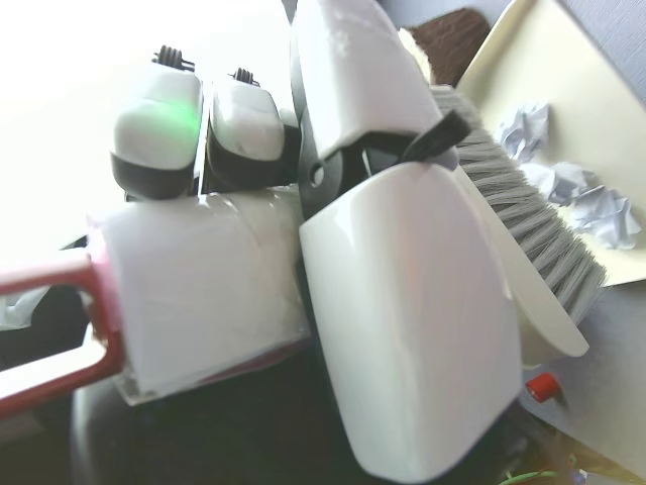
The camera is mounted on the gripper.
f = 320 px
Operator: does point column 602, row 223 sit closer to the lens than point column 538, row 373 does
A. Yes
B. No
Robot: A.
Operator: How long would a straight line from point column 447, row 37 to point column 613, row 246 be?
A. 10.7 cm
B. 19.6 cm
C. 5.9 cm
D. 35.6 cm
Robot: B.
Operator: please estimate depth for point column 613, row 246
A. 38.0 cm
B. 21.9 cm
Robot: B.
